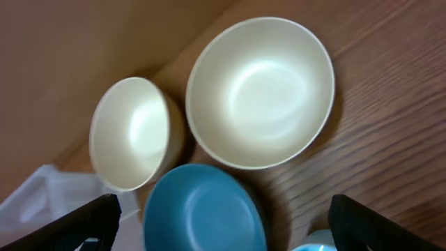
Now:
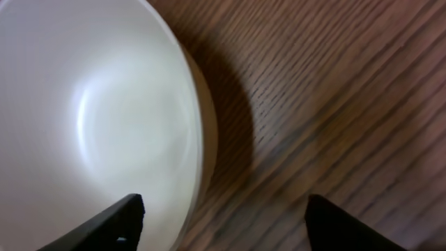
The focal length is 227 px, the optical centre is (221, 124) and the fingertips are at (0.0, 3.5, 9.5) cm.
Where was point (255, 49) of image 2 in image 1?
[355, 75]
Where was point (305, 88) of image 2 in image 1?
[380, 103]
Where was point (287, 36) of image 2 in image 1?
[377, 73]
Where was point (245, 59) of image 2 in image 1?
[348, 79]
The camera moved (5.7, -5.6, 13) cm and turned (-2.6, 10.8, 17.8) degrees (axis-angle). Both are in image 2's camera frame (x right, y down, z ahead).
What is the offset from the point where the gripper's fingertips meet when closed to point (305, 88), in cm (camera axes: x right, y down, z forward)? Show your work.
Match in image 1: (380, 103)
Lens distortion: small
With the camera's turn undone = (380, 103) rotated by (2.6, -10.8, -17.8) degrees = (311, 58)
Parallax in y = 58 - 88 = -30 px
Pixels from centre = 58 - 124 = -66 px
Depth = (focal length * move down - pixels from centre * move ahead) / parallax = (227 * (-5.6) - (-66) * 13) / (-30) = (-1271.2 - (-858)) / (-30) = -413.2 / (-30) = 13.8 cm
Right of the camera = (x - centre x) * depth / focal length = (305 - 221) * 13.8 / 227 = 5.1 cm
Down from the camera = (y - centre y) * depth / focal length = (88 - 124) * 13.8 / 227 = -2.2 cm
Offset = (right, down, depth) - fingertips = (5.1, -2.2, 13.8) - (0.0, 3.5, 9.5) = (5.1, -5.7, 4.3) cm
Would the fingertips close on that exact spot? no
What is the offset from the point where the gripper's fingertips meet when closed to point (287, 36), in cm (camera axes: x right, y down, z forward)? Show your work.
Match in image 1: (377, 73)
Lens distortion: small, but the point shifts too little to triangulate reliably
Depth by eye: about 13.8 cm
Right of the camera = (x - centre x) * depth / focal length = (287 - 221) * 13.8 / 227 = 4.0 cm
Down from the camera = (y - centre y) * depth / focal length = (36 - 124) * 13.8 / 227 = -5.3 cm
Offset = (right, down, depth) - fingertips = (4.0, -5.3, 13.8) - (0.0, 3.5, 9.5) = (4.0, -8.8, 4.3) cm
Would the fingertips close on that exact spot? no
